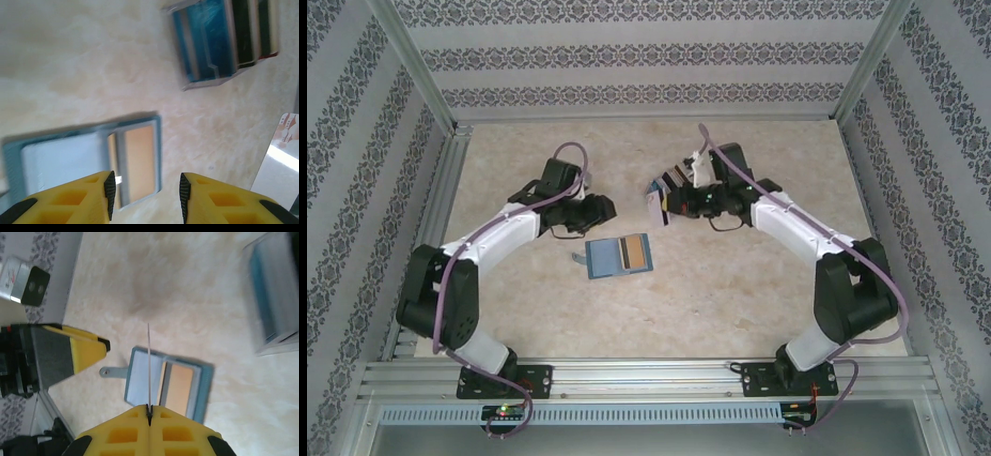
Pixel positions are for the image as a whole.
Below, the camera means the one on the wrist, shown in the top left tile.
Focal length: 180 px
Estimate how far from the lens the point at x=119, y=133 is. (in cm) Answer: 19.4cm
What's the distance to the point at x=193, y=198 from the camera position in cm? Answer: 6.9cm
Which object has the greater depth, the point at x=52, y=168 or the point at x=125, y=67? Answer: The point at x=125, y=67
